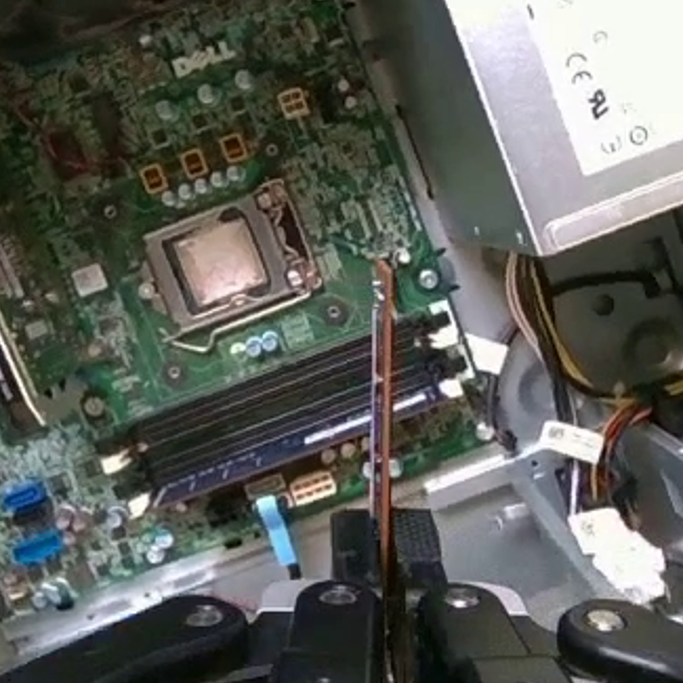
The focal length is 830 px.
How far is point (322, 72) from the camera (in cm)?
35.4
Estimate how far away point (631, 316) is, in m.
0.375
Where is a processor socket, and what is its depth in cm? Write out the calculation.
Location: (236, 257)
Endpoints: (158, 288), (302, 233)
Span in the image = √((302 - 158)² + (288 - 233)²) = 154 px
Actual span ≈ 6.6 cm
Depth = focal length · actual span / span in the image = 830 · 6.6 / 154 = 35.6 cm
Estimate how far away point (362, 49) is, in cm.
36.1
